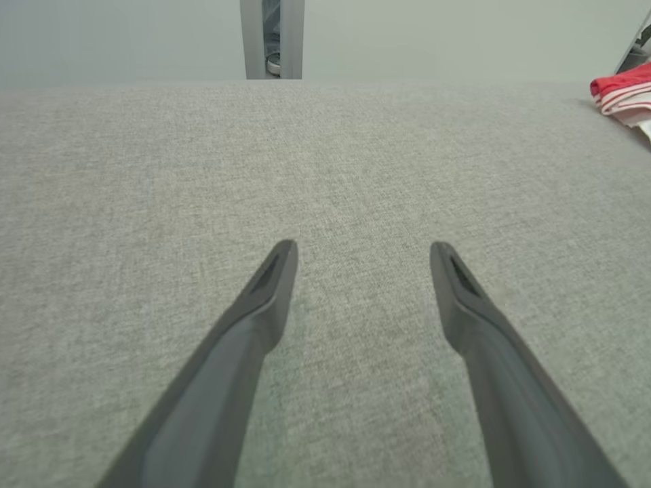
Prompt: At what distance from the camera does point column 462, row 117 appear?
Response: 26.3 cm

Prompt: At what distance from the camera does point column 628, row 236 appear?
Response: 17.6 cm

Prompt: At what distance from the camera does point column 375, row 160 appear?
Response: 19.6 cm

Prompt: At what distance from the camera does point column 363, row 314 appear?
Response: 12.4 cm

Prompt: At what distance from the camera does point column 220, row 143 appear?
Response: 19.4 cm

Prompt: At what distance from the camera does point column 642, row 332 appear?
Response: 13.1 cm

